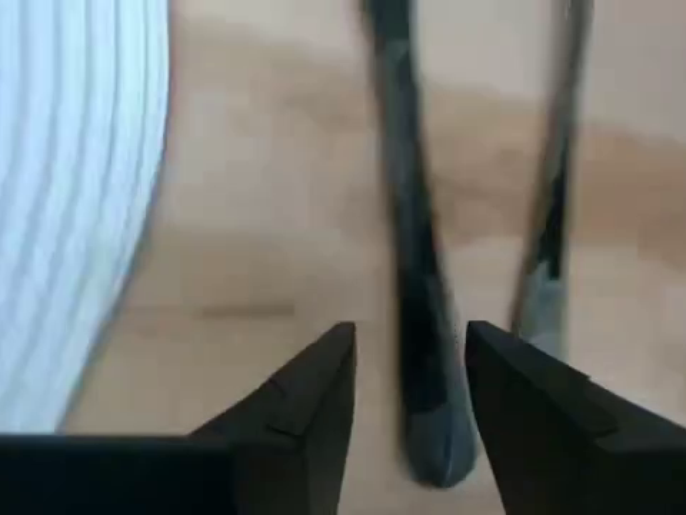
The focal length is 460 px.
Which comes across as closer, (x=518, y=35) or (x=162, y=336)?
(x=162, y=336)

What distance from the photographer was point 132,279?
4.22 inches

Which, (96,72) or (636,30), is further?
(636,30)

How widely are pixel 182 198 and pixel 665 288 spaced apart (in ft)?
0.511

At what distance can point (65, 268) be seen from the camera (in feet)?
0.331

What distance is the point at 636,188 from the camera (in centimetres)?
14.7

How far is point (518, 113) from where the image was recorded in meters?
0.134

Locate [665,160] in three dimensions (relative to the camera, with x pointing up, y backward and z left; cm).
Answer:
(3.3, -15.0, -10.9)

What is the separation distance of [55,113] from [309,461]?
0.090 metres

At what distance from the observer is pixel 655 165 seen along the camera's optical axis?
0.488 feet

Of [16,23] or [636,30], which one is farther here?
[636,30]

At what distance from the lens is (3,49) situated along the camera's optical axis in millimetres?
96

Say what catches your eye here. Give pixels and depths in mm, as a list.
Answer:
- knife [409, 292]: 126 mm

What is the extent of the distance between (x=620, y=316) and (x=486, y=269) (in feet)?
0.179

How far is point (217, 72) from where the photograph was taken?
4.37 inches

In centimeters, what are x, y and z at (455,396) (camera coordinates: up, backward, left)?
(-3.9, -12.7, -3.1)

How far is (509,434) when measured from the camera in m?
0.079

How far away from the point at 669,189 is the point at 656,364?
6.0 centimetres
